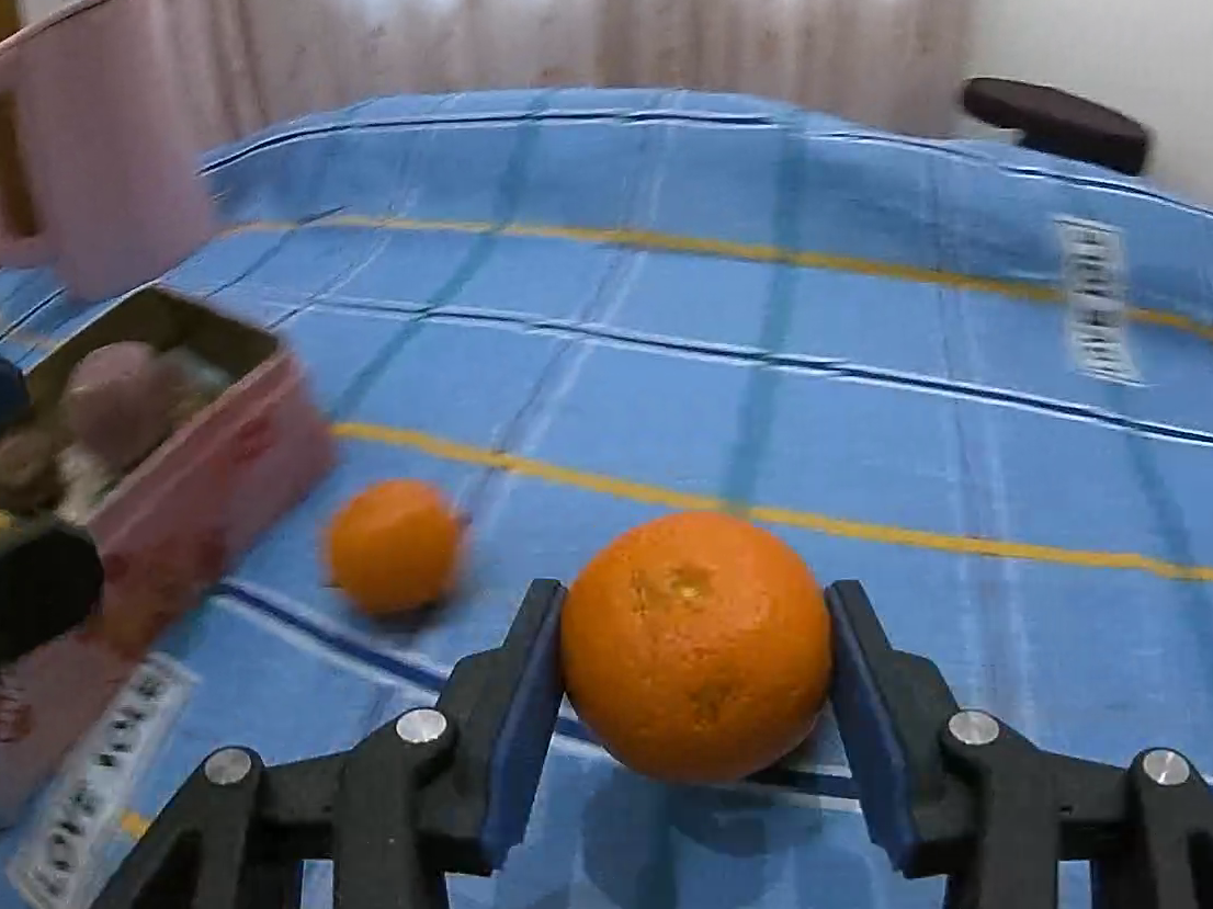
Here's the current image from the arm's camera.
- What's the depth to the big orange at (698, 646)?
[A] 46 mm [B] 194 mm [C] 95 mm
- C
- Pick the nearer of the pink tin at (235, 458) and the blue cloth at (903, 370).
[A] the pink tin [B] the blue cloth
- A
- What's the distance to the smaller orange at (392, 545) from the camera position?
[A] 305 mm [B] 159 mm
- B
- Does the width of the big orange at (698, 646) exceed 30 mm?
[A] No [B] Yes
- B
